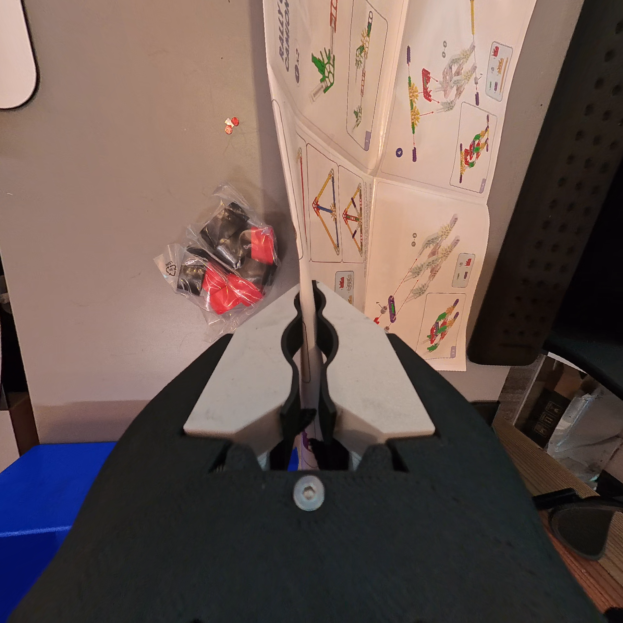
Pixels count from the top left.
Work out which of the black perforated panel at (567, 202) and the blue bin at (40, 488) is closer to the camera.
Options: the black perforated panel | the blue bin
the blue bin
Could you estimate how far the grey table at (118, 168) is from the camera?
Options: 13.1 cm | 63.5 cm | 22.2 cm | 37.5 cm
22.2 cm
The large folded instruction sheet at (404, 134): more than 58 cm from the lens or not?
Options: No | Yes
No
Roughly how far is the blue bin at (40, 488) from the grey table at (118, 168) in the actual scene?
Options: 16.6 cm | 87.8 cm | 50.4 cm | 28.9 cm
28.9 cm
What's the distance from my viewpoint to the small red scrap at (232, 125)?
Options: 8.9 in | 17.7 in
8.9 in
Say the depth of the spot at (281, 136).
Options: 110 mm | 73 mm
110 mm
